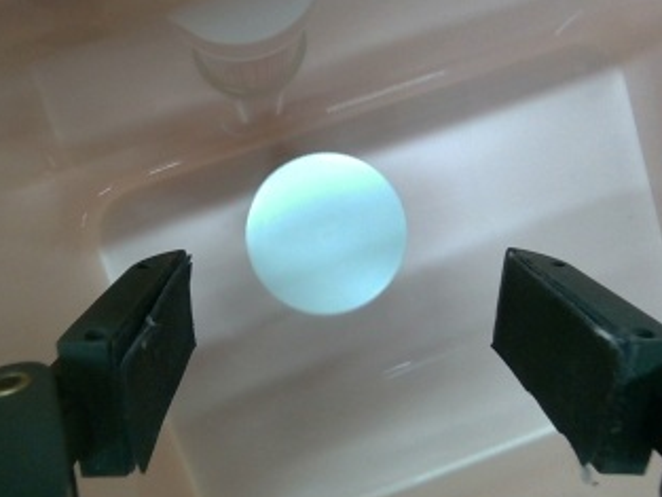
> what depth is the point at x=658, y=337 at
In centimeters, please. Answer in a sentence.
From the lens, the point at x=658, y=337 is about 7.0 cm away.
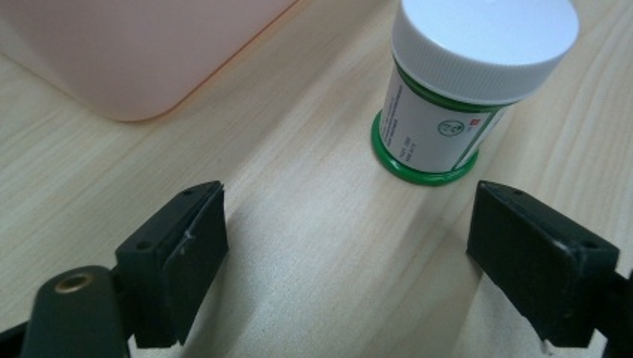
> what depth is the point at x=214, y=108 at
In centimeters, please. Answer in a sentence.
From the lens, the point at x=214, y=108 is about 12.9 cm away.
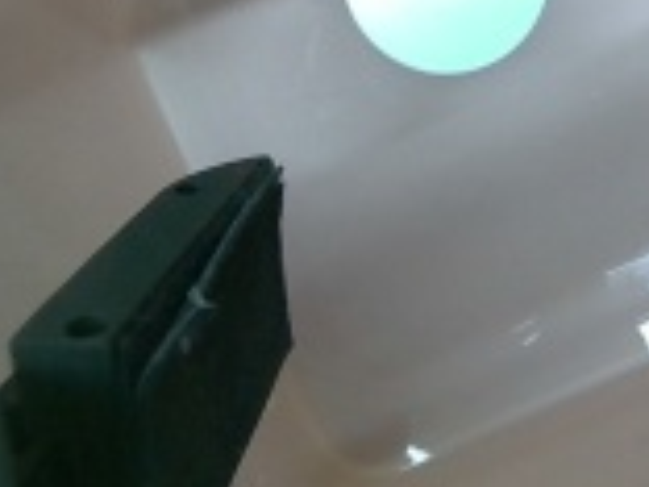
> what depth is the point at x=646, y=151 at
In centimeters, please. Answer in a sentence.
From the lens, the point at x=646, y=151 is about 22.6 cm away.
